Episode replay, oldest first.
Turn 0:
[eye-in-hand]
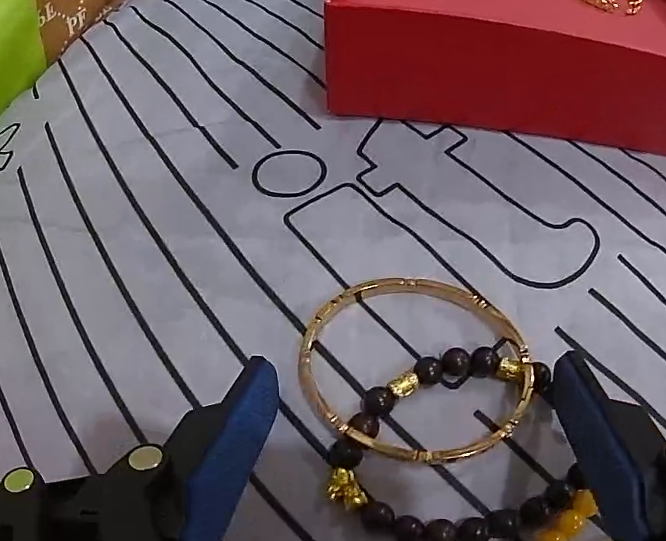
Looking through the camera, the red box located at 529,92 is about 16cm away.
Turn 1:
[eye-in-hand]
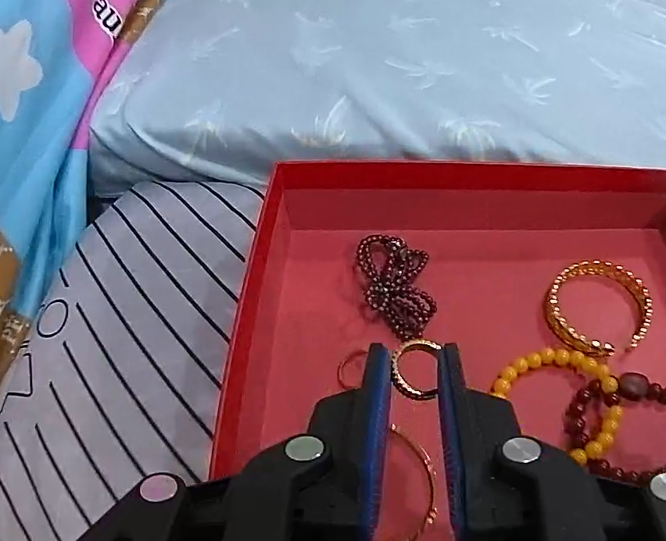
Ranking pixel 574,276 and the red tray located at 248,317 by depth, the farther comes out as pixel 574,276.
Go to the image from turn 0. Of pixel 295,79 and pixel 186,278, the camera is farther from pixel 295,79.
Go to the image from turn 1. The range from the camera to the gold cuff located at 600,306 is 22cm.
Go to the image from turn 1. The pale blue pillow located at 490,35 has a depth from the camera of 35cm.
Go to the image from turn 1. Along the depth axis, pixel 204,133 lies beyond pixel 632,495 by 23cm.
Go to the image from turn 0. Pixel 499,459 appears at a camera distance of 11cm.
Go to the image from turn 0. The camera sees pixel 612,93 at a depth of 15cm.
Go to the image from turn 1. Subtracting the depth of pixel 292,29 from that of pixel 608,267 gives -13cm.
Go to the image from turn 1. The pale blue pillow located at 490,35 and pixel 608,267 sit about 23cm from each other.
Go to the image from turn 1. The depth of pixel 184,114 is 30cm.
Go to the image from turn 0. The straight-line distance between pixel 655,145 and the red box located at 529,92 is 6cm.
